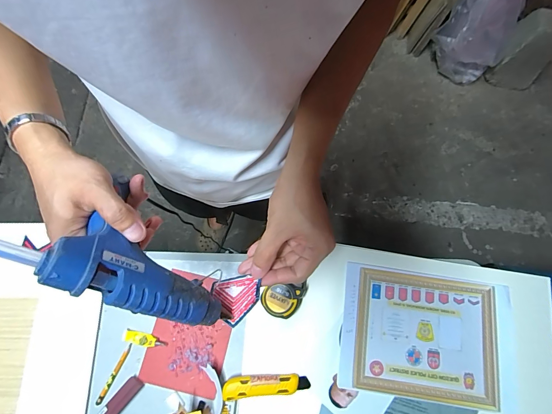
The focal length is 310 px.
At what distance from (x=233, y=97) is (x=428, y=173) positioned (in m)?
1.34

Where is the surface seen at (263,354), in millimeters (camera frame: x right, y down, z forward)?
(-23, 265, 561)

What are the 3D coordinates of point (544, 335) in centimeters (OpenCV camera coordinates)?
(47.6, 22.7, 55.3)

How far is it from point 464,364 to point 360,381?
186 millimetres

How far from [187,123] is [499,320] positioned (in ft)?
2.06

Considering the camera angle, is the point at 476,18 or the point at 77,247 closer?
the point at 77,247

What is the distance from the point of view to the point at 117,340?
563 mm

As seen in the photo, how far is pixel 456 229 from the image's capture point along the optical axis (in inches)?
53.37

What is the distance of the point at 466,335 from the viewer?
1.842ft

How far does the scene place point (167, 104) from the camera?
0.28 m

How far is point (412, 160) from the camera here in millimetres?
1427

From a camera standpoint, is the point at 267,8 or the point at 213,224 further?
the point at 213,224

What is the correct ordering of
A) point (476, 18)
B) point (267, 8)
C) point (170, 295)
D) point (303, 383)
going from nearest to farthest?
point (267, 8)
point (170, 295)
point (303, 383)
point (476, 18)

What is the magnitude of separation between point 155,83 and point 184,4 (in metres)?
0.07

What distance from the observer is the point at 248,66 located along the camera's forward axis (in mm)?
259

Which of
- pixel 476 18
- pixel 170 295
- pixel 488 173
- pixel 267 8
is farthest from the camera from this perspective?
pixel 488 173

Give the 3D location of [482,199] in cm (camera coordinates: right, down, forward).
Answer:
(93.5, -3.6, 140.1)

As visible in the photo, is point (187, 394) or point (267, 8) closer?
point (267, 8)

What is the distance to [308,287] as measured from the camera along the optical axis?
0.58 m

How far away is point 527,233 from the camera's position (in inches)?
53.48

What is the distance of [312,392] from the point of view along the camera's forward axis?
0.54 metres

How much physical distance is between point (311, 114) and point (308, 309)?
384mm

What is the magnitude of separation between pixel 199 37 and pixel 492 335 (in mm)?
660
